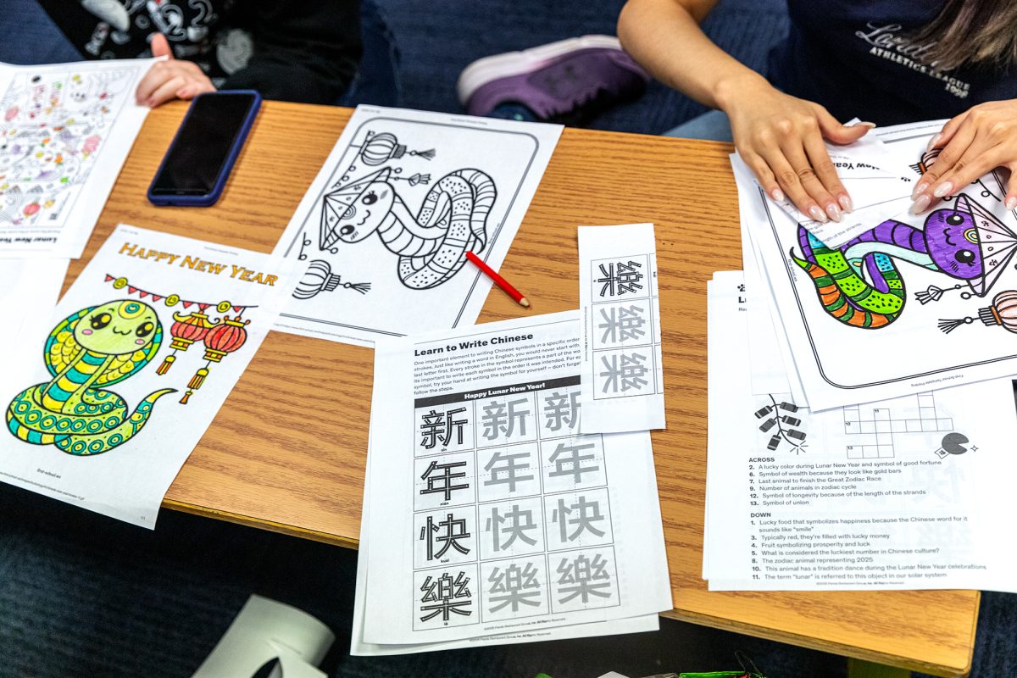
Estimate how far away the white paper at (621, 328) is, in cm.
61.2
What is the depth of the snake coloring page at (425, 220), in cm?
71.3
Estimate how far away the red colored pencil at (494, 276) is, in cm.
65.2
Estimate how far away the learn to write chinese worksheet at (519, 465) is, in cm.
55.1
